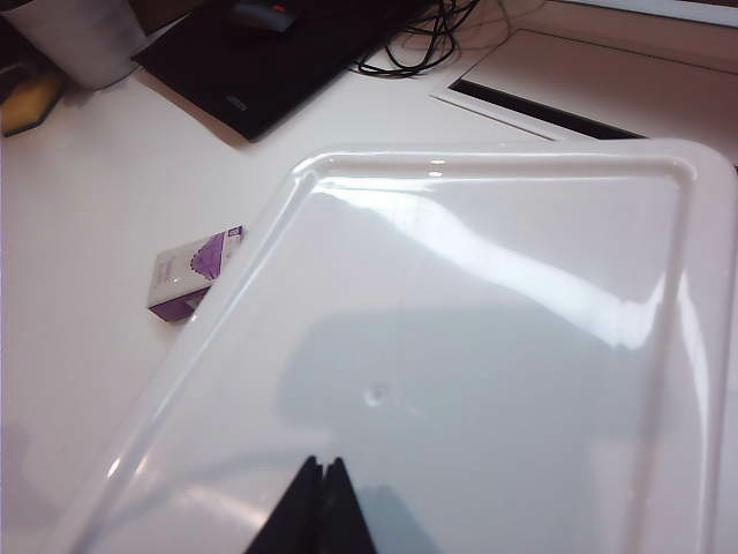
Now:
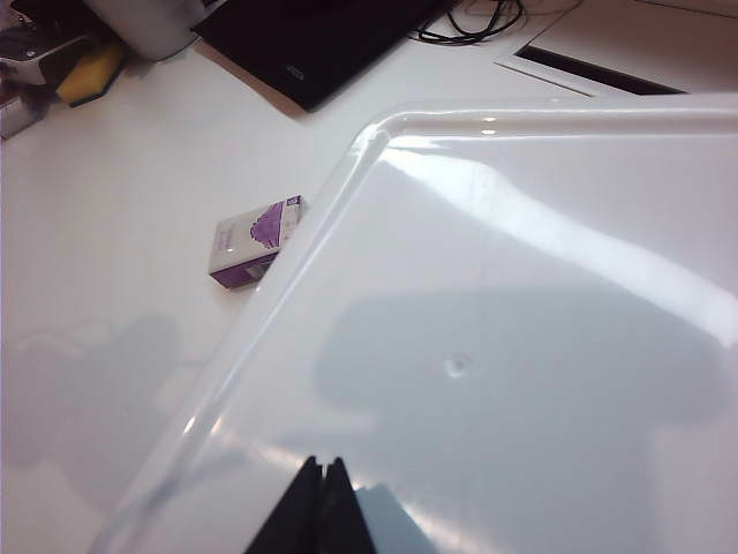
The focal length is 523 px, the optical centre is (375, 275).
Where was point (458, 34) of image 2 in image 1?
[395, 67]
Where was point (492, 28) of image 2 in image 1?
[428, 62]
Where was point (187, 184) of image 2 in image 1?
[126, 214]
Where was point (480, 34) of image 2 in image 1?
[416, 67]
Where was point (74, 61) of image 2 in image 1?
[9, 90]
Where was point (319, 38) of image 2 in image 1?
[261, 69]
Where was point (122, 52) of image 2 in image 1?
[60, 81]
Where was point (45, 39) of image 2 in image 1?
out of view
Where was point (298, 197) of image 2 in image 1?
[239, 228]
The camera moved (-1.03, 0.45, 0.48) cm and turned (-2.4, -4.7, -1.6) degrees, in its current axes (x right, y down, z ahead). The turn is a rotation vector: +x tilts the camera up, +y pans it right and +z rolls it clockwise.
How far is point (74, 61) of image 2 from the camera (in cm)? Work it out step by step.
Match in image 1: (9, 90)
Lens distortion: small
Without the rotation = (9, 90) rotated by (2.4, 4.7, 1.6) degrees = (70, 66)
Parallax in y = 66 − 61 = 5 px, too small to triangulate
Estimated depth ≈ 81.9 cm
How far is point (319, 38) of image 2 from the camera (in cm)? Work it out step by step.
Match in image 1: (261, 69)
Lens distortion: small
Without the rotation = (261, 69) rotated by (2.4, 4.7, 1.6) degrees = (310, 44)
Parallax in x = 310 − 319 = -9 px, too small to triangulate
Estimated depth ≈ 55.0 cm
